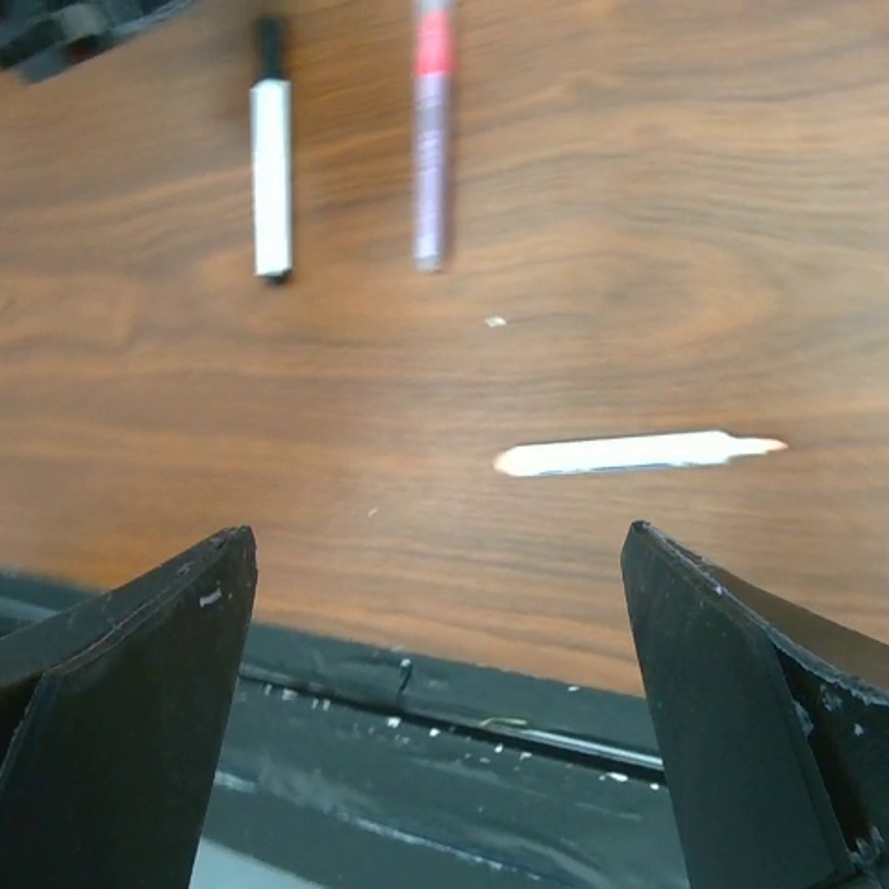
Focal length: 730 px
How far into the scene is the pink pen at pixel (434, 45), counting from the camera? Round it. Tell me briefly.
Its depth is about 30 centimeters.
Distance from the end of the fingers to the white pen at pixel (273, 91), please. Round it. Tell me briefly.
28 centimeters in a straight line.
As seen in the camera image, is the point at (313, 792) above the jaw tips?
No.
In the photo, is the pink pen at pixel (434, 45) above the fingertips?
Yes.
